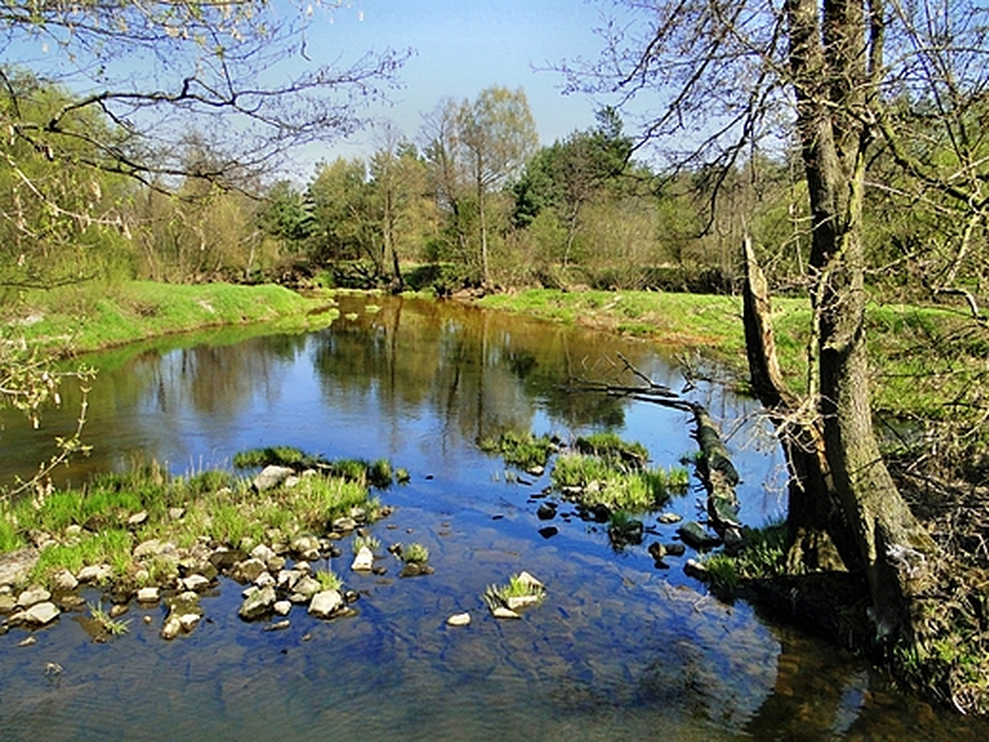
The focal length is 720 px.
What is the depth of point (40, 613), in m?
6.594
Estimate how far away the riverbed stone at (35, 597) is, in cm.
689.8
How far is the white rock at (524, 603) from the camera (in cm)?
726.6
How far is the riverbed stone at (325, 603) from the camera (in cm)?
702.0
